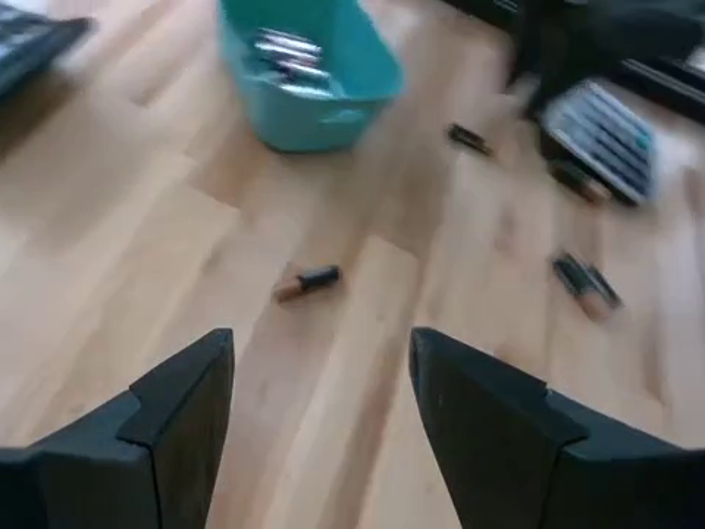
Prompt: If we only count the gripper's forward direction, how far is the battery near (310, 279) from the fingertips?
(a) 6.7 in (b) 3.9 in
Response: (a) 6.7 in

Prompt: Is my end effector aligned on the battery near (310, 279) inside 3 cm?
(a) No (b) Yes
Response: (a) No

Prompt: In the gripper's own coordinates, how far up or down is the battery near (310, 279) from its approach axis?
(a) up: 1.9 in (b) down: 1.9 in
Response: (b) down: 1.9 in

